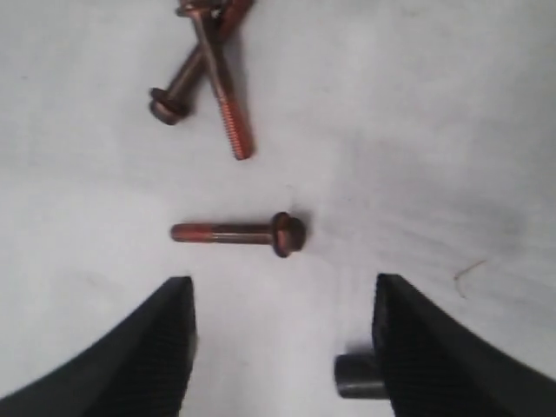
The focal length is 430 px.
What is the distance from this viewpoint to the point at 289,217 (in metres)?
0.200

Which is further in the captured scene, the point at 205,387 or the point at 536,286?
the point at 205,387

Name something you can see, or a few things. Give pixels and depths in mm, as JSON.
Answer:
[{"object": "copper bolt", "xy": [239, 233], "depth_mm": 211}, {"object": "black sleeve", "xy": [356, 376], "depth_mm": 190}]

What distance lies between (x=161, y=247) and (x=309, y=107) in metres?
0.116

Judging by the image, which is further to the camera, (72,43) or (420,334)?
(72,43)

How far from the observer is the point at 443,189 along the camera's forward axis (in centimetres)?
17.8

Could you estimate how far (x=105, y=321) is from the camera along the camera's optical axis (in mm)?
269

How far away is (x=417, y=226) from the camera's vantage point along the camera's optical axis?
0.606ft

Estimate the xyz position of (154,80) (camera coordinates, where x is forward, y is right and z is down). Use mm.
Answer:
(226, -65, -58)

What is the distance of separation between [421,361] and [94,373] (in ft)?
0.182

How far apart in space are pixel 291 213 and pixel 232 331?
7.6 centimetres

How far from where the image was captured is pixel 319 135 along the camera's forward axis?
19.5cm

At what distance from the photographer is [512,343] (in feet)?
0.582

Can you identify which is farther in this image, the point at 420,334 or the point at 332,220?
the point at 332,220

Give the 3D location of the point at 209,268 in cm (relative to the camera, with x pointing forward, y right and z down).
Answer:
(23.1, -3.7, 4.3)

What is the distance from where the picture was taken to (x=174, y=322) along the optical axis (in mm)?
94

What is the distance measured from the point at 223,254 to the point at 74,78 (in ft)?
0.435

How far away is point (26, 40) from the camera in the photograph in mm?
256
